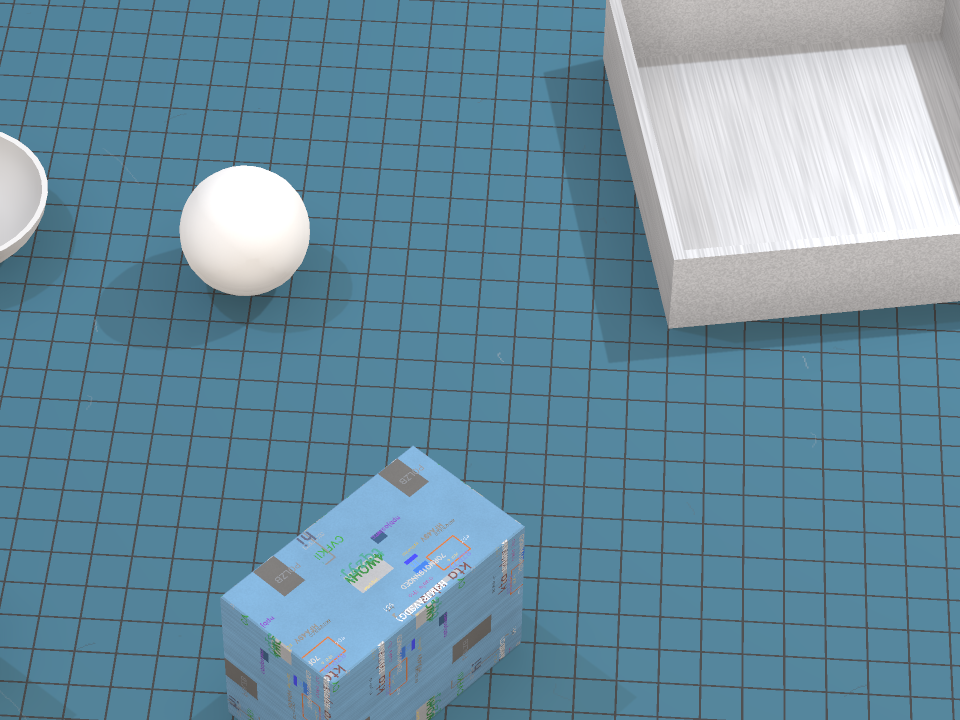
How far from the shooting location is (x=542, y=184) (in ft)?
5.845

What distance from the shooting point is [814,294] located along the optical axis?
1708mm

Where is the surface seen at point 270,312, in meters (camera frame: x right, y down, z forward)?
(-0.108, -0.024, 1.716)

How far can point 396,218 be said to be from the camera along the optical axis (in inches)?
69.40

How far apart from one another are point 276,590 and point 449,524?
86mm

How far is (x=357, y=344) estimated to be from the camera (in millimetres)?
1701

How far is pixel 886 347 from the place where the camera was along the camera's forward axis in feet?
5.592

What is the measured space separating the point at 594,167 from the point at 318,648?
424mm

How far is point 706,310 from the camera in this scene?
1.705 meters

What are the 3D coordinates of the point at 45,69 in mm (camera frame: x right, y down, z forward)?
(-240, -160, 1838)

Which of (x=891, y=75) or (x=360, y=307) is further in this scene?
(x=891, y=75)

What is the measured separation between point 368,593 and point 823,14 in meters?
0.521

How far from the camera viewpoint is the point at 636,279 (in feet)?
5.692

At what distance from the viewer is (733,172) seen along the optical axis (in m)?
1.785

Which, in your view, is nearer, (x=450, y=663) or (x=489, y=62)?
(x=450, y=663)

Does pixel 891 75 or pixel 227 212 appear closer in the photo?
pixel 227 212

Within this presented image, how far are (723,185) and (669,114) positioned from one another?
61 mm
